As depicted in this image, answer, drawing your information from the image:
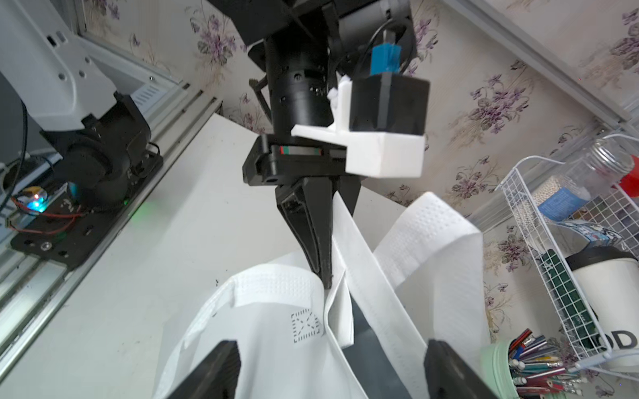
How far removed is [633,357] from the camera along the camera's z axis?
0.284 meters

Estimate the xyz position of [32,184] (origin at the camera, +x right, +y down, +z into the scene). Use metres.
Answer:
(-0.359, -0.017, 0.352)

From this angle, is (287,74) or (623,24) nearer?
(287,74)

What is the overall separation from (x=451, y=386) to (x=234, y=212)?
445mm

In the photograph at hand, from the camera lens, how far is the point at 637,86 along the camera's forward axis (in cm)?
47.1

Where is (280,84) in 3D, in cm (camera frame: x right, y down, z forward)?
(-3.0, -8.4, 21.4)

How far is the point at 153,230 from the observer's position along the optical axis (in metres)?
0.406

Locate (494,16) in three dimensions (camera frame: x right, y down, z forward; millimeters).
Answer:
(275, -269, 417)

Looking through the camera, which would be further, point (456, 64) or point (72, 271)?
point (456, 64)

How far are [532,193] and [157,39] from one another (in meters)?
0.766

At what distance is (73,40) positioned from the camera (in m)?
0.267

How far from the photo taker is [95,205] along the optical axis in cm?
37.0

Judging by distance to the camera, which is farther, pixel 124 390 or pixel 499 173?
pixel 499 173

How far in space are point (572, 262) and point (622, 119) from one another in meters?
0.339

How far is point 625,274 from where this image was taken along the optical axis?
31.4 cm

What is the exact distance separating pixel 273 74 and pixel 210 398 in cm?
20.3

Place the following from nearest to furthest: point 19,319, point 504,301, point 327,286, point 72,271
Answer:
point 327,286
point 19,319
point 72,271
point 504,301

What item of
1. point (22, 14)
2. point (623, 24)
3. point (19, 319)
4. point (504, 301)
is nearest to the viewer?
point (22, 14)

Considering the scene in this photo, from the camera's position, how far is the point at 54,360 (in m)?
0.290

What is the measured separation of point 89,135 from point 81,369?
0.230 m

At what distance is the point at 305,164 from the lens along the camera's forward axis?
0.186 metres

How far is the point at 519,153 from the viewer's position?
602mm

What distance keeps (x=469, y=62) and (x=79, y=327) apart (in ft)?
2.277
